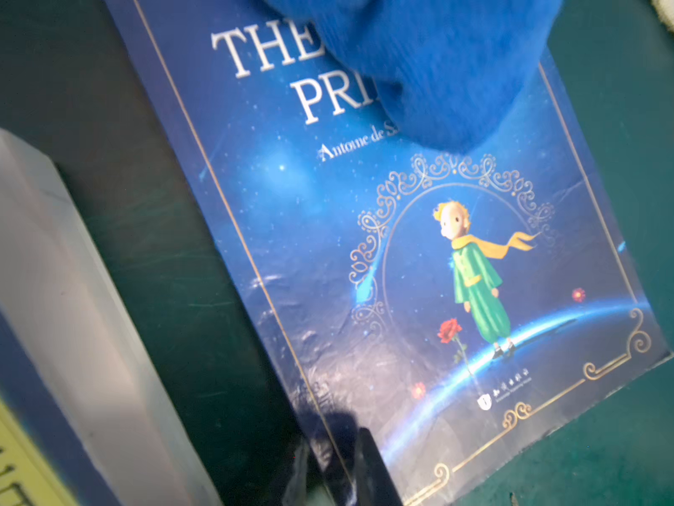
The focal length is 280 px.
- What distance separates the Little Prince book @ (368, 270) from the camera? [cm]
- ~10.2 centimetres
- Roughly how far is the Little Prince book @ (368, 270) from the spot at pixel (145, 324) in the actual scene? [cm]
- ~7.3 centimetres
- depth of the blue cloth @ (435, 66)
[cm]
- ~9.1 centimetres
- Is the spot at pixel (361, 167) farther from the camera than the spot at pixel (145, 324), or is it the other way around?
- The spot at pixel (361, 167)
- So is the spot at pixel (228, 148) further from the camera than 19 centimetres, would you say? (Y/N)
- N
